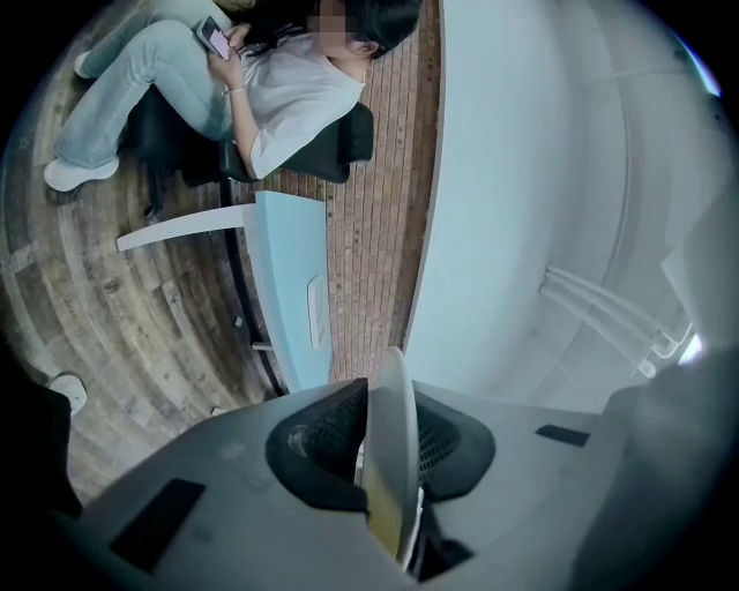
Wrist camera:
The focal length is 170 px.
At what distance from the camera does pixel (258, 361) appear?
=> Roughly 1459 mm
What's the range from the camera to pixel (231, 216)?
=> Roughly 318 mm
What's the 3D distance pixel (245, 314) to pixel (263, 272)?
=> Roughly 1257 mm
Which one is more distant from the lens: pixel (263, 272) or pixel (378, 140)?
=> Pixel (378, 140)
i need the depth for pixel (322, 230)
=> Roughly 993 mm
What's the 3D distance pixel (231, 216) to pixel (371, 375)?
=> Roughly 1918 mm
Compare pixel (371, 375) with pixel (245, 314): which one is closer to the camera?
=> Pixel (245, 314)
